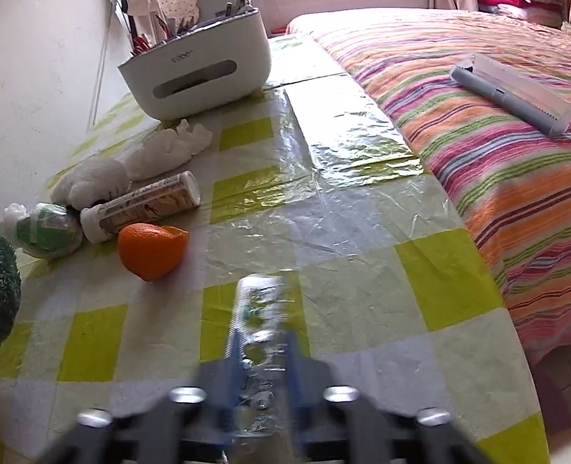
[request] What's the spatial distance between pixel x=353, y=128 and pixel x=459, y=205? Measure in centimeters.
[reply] About 11.9 centimeters.
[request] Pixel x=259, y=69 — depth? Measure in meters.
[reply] 0.353 meters from the camera.
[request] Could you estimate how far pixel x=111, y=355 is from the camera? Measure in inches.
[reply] The depth is 5.9 inches.
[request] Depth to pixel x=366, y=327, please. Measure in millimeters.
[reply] That's 134 millimeters.
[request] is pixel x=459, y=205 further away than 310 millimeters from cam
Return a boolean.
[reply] false
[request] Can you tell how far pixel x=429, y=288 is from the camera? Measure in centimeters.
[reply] 14.0 centimeters.
